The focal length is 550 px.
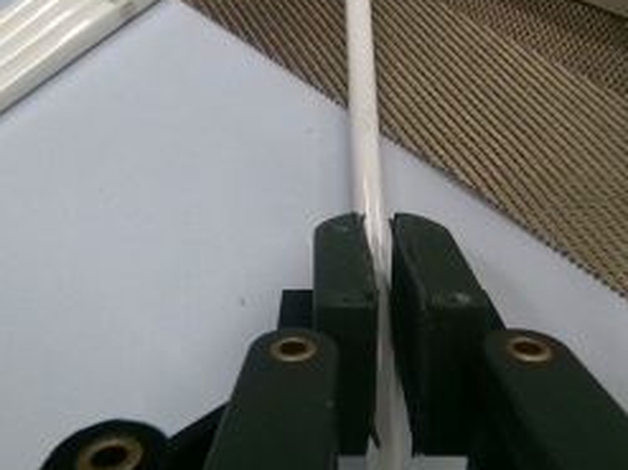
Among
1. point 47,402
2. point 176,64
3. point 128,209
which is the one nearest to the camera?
point 47,402

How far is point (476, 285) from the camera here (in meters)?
0.07

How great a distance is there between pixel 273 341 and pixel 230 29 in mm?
114

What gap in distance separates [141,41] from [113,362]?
9.3 cm

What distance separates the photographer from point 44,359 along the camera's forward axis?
11.1 cm

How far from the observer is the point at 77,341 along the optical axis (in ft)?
0.37

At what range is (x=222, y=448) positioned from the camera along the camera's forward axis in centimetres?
5.4

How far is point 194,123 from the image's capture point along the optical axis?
0.458 ft

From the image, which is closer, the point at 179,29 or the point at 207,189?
the point at 207,189

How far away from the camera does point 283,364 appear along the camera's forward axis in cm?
6.6

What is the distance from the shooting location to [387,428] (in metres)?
0.09

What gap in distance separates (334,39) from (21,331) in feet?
0.35

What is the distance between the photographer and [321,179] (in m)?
0.13

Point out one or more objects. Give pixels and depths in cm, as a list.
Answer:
- white chopstick [362,113]: 13.3 cm

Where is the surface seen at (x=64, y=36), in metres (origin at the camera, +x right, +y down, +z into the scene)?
(-0.067, -0.053, 0.149)

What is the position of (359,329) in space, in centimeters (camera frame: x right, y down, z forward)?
(0.6, 1.3, 7.4)

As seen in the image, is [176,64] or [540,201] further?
[176,64]

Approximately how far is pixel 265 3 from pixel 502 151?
0.08m
